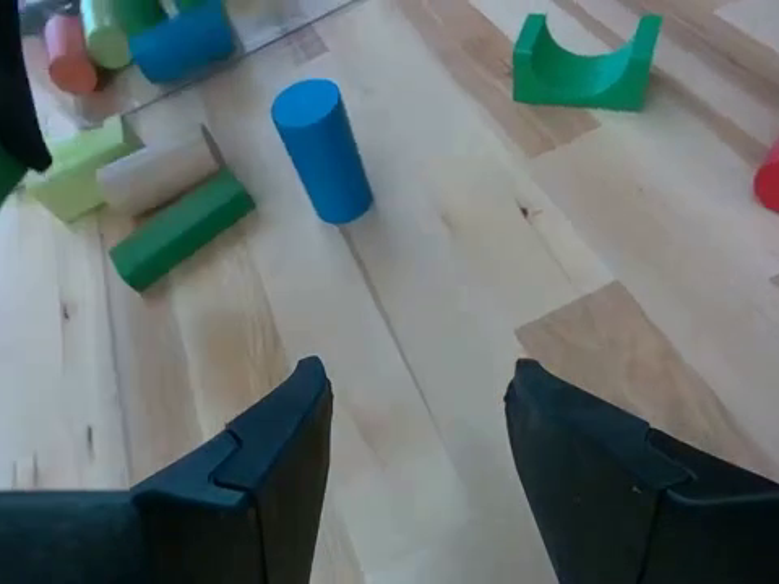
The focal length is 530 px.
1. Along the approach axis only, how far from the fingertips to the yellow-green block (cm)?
19.7 centimetres
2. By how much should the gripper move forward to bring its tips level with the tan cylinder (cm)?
18.1 centimetres
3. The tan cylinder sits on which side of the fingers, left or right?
left
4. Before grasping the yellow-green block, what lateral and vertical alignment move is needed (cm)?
left 16.8 centimetres and up 3.1 centimetres
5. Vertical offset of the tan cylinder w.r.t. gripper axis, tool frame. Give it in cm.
up 2.4 centimetres
